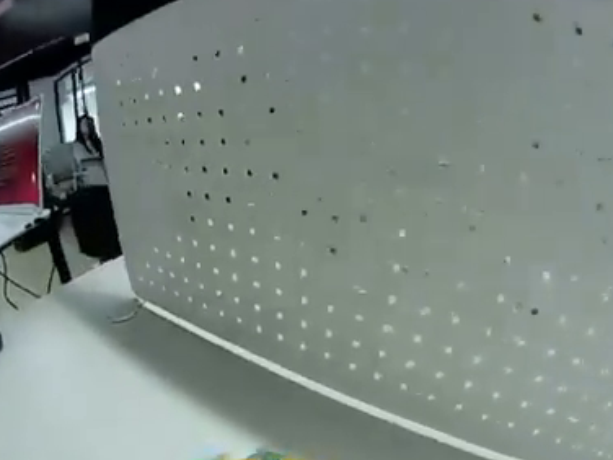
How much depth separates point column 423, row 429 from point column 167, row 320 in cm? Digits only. 15.6
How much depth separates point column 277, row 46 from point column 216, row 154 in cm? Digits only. 6.4
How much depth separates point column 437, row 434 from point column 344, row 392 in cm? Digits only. 4.2
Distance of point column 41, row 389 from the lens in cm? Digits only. 28.0
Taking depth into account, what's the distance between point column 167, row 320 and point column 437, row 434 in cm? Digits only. 35.9
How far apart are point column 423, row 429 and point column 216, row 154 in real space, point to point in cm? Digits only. 31.1
